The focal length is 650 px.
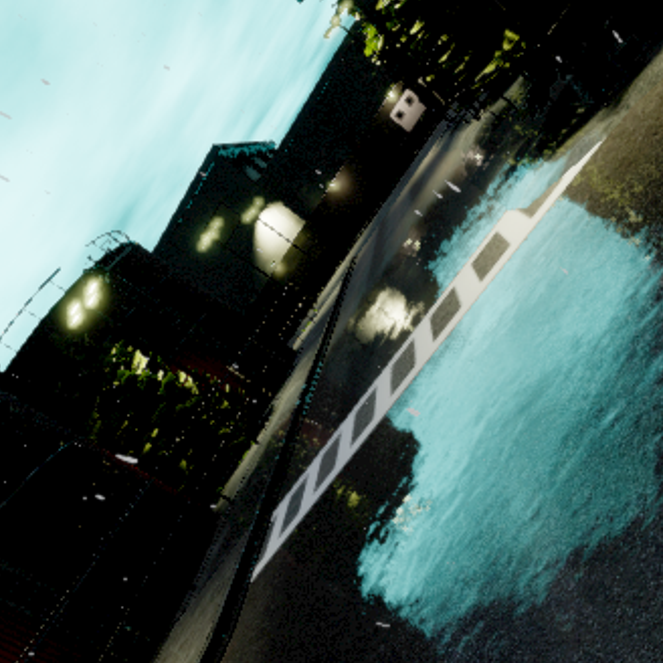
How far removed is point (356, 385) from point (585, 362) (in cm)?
1118

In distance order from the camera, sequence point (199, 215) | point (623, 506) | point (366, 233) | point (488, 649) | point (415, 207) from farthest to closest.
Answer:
point (199, 215) → point (366, 233) → point (415, 207) → point (488, 649) → point (623, 506)

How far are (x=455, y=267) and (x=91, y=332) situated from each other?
27470mm

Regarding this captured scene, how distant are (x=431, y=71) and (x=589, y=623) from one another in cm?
2989

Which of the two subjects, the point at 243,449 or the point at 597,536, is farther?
the point at 243,449

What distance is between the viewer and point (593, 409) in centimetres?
547

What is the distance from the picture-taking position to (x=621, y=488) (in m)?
4.37

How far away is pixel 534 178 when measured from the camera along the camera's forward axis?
42.8 feet

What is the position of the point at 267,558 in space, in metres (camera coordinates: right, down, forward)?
(-1.38, 4.95, 13.65)

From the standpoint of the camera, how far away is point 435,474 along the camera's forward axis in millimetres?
7910

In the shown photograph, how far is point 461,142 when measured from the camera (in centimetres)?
3227

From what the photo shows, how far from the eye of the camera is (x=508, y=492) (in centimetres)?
588

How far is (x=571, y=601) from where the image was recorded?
4043 mm

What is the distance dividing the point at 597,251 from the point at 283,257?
63.4 metres

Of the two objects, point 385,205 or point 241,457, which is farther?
point 385,205

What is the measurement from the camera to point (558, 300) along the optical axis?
7.94m

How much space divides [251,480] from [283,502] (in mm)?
8384

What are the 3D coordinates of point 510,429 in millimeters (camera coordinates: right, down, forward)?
(1942, 1064, 6759)

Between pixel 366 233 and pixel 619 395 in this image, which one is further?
pixel 366 233

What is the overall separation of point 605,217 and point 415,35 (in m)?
33.6

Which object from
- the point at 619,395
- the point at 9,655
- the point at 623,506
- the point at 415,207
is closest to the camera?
the point at 623,506

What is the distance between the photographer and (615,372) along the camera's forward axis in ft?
18.2

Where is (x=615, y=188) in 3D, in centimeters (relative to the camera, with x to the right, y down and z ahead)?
(379, -185, 868)
